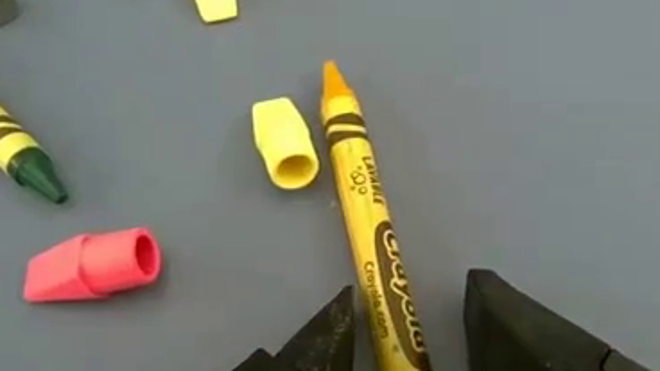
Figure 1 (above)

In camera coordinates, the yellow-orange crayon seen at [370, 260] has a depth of 4.1in.
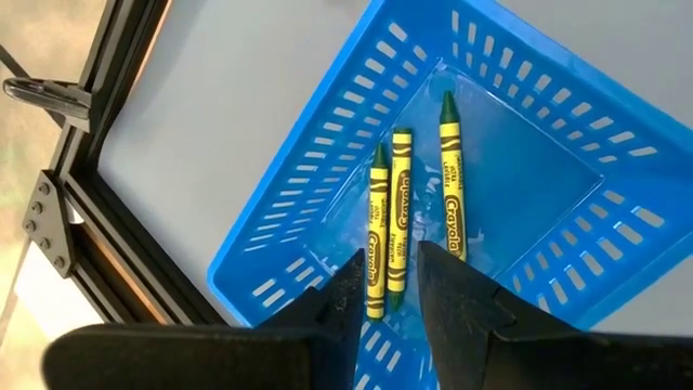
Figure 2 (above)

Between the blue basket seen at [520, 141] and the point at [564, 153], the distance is 0.7in.
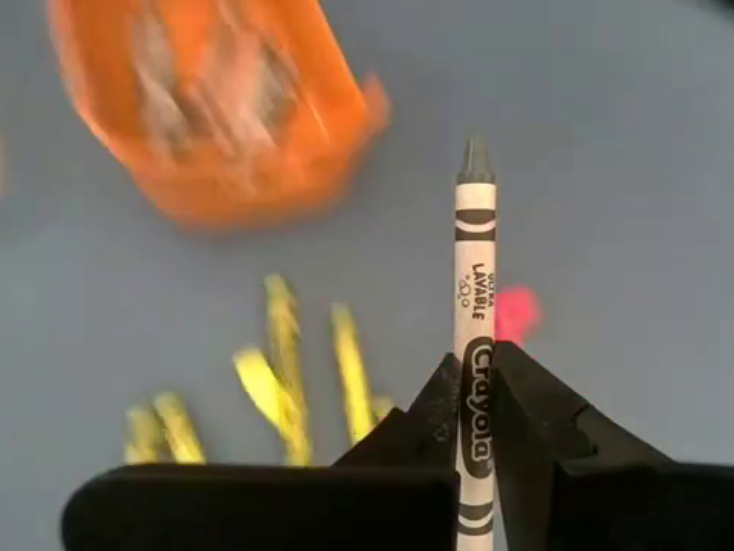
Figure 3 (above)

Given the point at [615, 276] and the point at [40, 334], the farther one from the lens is the point at [615, 276].
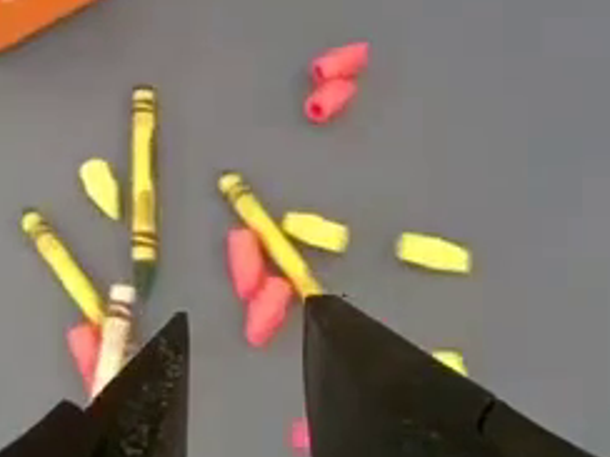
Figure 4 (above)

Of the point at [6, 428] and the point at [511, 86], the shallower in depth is the point at [6, 428].
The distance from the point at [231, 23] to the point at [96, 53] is 2.4in.
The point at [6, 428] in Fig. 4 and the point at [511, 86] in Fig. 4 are 9.5in apart.
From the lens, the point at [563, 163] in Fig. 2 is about 5.6in away.
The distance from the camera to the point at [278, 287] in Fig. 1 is 4.3in.
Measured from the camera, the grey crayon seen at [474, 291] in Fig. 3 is 3.7in away.
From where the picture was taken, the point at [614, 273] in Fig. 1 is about 4.3in away.
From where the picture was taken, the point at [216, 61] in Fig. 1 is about 5.3in away.
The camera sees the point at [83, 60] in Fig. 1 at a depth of 5.3in.
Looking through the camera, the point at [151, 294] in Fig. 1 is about 4.2in away.
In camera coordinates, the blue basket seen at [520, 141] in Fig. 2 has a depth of 5.8in.
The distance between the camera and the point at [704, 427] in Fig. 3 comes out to 8.4in.
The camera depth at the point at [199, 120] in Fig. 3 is 9.3in.
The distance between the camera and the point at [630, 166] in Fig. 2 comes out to 4.5in.
